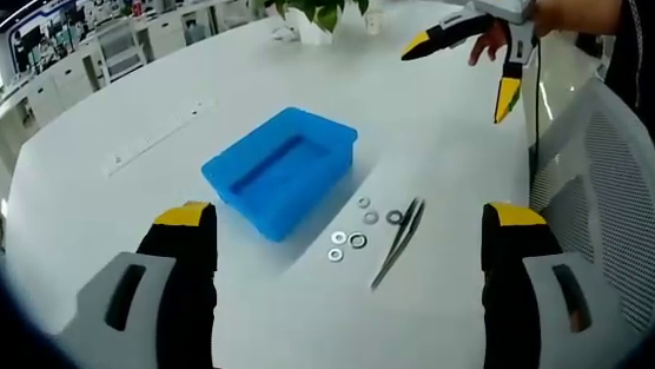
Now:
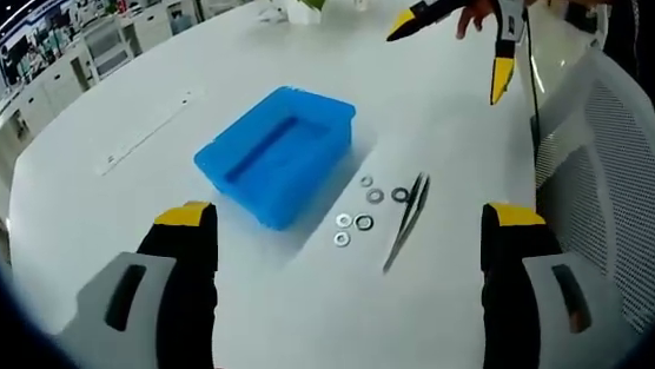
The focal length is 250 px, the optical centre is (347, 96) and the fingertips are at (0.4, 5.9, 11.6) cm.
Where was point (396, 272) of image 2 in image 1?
[386, 289]
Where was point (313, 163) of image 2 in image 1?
[314, 182]
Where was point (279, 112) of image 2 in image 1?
[286, 131]
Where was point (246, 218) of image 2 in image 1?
[247, 228]
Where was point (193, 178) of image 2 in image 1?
[200, 188]
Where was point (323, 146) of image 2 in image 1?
[324, 166]
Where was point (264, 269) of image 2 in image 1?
[261, 276]
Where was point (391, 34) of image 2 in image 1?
[405, 54]
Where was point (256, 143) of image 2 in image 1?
[261, 158]
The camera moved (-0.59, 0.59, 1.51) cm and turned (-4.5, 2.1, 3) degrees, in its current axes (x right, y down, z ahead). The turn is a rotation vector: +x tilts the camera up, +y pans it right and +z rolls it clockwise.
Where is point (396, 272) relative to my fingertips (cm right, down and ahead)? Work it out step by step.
Same point in image 1: (386, 289)
Lens distortion: too large to triangulate
Depth ~ 17.7 cm
Right of the camera ~ 4.3 cm
Down from the camera ~ 15.5 cm
Offset = (right, down, depth) - fingertips = (4.3, 15.5, 17.7) - (0.4, 5.9, 11.6) = (3.9, 9.6, 6.1) cm
Between the fingers? no
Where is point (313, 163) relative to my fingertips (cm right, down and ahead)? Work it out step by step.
Same point in image 1: (314, 182)
Lens distortion: small
With the camera's turn undone = (314, 182) rotated by (4.5, -2.1, -3) degrees = (309, 163)
Parallax in x = 309 - 313 = -4 px, too small to triangulate
Depth ~ 24.2 cm
Right of the camera ~ -3.4 cm
Down from the camera ~ 6.7 cm
Offset = (right, down, depth) - fingertips = (-3.4, 6.7, 24.2) - (0.4, 5.9, 11.6) = (-3.8, 0.8, 12.6) cm
Between the fingers? no
